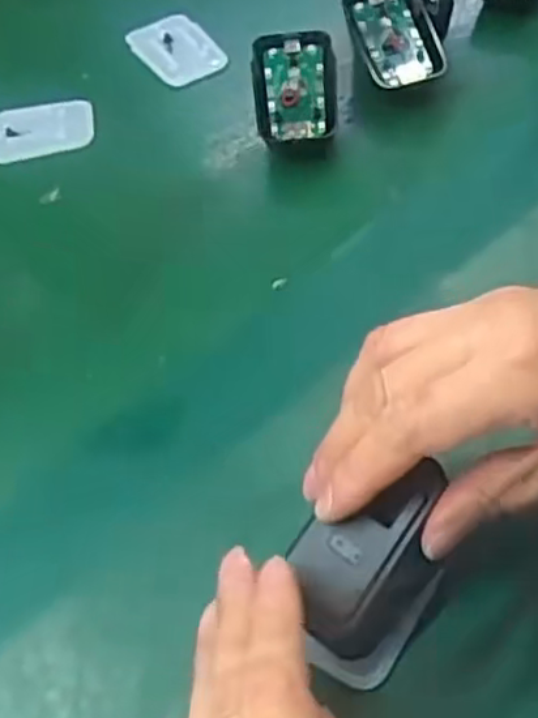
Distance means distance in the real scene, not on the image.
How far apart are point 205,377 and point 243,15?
1.285 feet

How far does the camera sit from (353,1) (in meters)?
0.46

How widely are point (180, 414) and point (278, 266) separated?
0.10 m

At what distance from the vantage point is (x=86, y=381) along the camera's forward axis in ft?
1.23

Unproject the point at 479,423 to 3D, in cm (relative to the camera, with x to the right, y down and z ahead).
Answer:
(6.0, 1.8, 23.7)

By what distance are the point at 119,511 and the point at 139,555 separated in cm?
1.9

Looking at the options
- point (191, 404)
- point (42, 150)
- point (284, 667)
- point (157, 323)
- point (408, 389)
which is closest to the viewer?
point (284, 667)

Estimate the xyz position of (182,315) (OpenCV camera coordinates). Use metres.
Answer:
(-0.040, -0.021, 0.395)

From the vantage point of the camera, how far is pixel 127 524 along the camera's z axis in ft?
1.07

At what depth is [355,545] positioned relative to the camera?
0.28 metres

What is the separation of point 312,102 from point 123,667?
0.28 meters

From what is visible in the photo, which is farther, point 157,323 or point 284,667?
point 157,323

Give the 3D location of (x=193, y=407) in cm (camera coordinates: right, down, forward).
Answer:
(-3.1, 2.0, 35.4)

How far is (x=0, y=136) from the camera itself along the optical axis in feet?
1.54

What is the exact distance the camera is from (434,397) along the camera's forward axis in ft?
0.80

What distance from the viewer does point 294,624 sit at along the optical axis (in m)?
0.24

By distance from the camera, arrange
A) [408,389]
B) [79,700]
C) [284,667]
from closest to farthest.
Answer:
1. [284,667]
2. [408,389]
3. [79,700]

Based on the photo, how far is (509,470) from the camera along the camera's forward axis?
259mm

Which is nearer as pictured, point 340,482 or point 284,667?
point 284,667

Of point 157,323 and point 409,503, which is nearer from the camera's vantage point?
point 409,503

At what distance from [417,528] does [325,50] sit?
0.916 ft

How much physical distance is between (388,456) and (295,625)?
5.4cm

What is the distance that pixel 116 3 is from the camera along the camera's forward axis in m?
0.63
